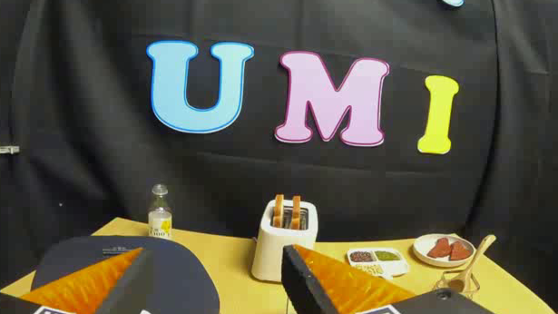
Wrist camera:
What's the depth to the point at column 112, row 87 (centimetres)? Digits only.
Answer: 73.5
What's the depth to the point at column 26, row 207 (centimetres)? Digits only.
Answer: 69.6
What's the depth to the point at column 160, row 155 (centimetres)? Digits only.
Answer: 79.2
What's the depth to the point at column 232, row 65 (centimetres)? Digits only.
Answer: 79.2
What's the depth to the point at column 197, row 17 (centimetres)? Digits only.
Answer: 75.1
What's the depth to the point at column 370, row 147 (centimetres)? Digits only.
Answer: 87.5
